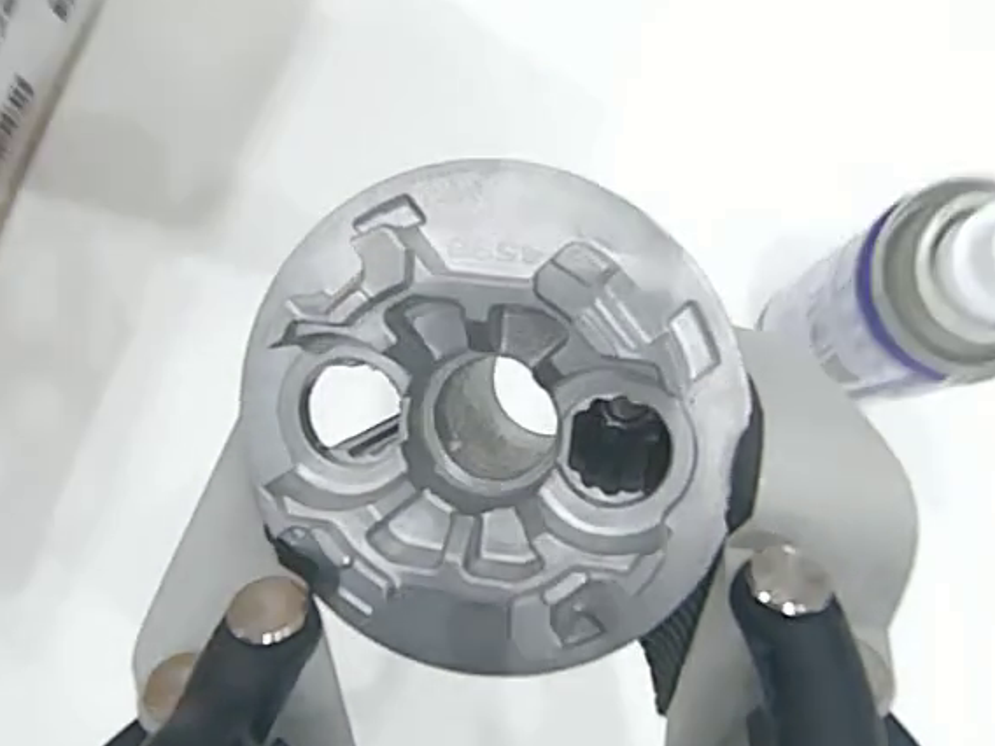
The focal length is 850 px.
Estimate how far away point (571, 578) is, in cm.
8.8
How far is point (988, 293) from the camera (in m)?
0.164
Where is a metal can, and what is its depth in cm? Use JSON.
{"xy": [950, 291], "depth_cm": 16.9}
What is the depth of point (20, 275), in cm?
27.8
